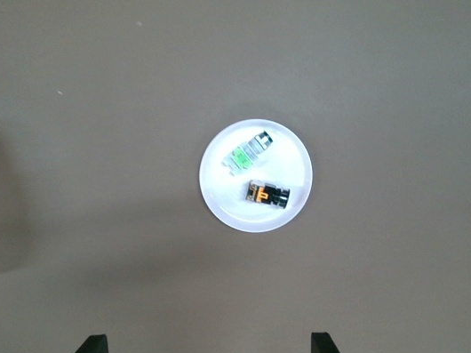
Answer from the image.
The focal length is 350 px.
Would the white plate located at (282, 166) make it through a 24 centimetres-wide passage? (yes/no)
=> Yes
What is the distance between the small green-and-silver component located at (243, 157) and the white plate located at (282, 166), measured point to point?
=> 7.4 centimetres
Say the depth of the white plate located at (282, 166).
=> 57.4 centimetres
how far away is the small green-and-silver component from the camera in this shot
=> 54.3 centimetres
